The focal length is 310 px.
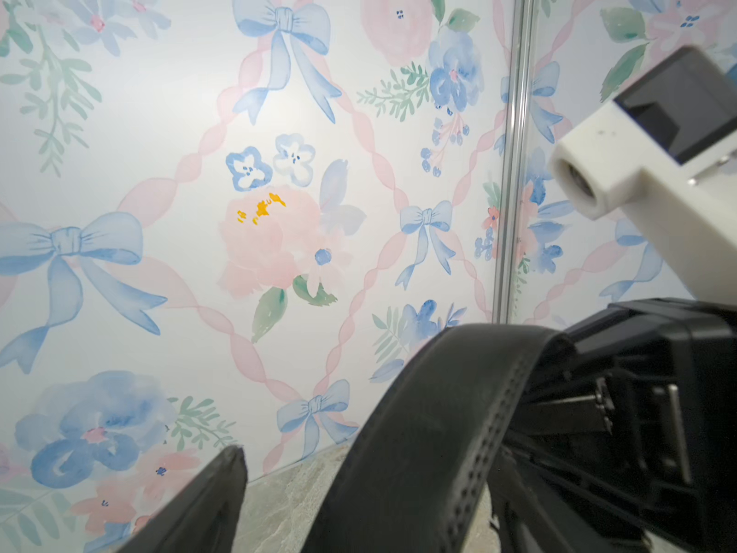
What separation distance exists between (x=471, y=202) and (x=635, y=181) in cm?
63.6

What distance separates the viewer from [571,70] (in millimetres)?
624

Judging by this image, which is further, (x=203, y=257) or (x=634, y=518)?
(x=203, y=257)

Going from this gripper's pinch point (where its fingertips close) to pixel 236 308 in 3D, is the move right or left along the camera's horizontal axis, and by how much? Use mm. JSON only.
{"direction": "left", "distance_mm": 200}

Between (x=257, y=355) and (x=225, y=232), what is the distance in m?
0.186

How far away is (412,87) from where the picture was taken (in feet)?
1.900

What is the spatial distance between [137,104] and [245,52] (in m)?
0.154

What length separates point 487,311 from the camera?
2.594 feet

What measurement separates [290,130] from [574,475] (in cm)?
49.5

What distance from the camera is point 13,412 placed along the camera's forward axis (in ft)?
1.148

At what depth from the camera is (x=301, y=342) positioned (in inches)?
20.89

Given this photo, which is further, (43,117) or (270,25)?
(270,25)

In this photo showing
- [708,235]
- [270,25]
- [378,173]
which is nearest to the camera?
[708,235]

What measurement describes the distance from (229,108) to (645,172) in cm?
46.8

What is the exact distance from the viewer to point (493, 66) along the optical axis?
0.682 meters

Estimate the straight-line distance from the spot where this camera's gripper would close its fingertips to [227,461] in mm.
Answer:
40

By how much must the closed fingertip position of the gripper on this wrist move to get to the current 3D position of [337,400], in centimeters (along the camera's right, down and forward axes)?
(-5.9, 16.9, 48.9)

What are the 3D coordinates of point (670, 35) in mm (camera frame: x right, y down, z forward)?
(483, -360, 501)

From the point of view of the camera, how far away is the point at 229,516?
0.267 ft

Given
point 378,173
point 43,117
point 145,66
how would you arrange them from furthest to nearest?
point 378,173 > point 145,66 > point 43,117

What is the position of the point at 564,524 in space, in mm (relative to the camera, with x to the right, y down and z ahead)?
(40, 48, 63)

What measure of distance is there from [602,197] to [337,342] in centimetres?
50.3

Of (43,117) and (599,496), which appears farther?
(43,117)

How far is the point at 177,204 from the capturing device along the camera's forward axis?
0.409 metres

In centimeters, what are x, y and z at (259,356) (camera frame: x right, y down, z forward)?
(-17.5, 12.1, 49.4)

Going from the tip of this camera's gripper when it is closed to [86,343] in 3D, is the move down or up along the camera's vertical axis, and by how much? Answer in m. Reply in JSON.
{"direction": "down", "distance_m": 0.025}

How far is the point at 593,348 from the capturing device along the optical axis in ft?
0.360
